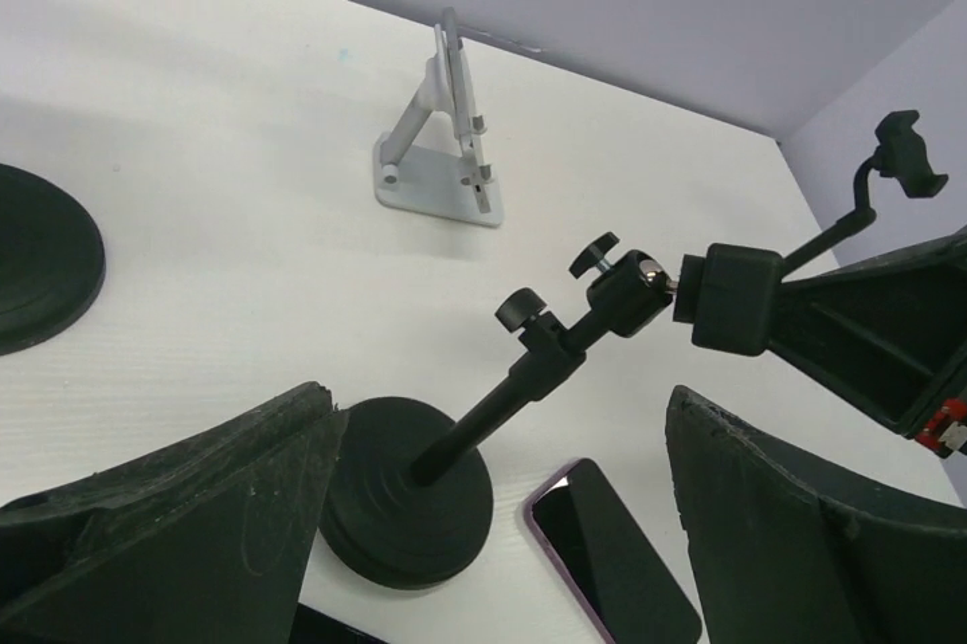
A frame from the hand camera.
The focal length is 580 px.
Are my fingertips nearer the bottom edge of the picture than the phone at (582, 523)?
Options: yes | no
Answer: no
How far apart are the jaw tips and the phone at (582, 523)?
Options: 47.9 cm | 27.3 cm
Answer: 27.3 cm
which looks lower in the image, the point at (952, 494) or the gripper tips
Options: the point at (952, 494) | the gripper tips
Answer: the point at (952, 494)
